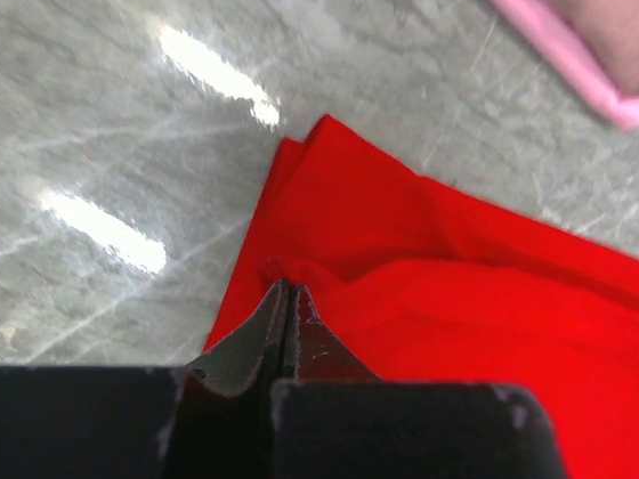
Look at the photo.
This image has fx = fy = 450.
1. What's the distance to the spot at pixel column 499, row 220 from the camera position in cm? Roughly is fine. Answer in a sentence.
The camera is separated from the spot at pixel column 499, row 220 by 23 cm.
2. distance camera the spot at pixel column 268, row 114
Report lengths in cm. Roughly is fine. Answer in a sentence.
The depth of the spot at pixel column 268, row 114 is 20 cm.
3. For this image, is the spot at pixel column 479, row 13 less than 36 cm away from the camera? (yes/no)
yes
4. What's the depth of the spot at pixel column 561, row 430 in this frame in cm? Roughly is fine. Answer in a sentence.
From the look of it, the spot at pixel column 561, row 430 is 28 cm from the camera.
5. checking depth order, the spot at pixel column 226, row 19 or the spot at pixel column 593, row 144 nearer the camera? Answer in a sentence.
Of the spot at pixel column 226, row 19 and the spot at pixel column 593, row 144, the lower depth value goes to the spot at pixel column 226, row 19.
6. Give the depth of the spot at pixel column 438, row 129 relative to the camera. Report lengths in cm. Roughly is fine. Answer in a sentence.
The depth of the spot at pixel column 438, row 129 is 21 cm.
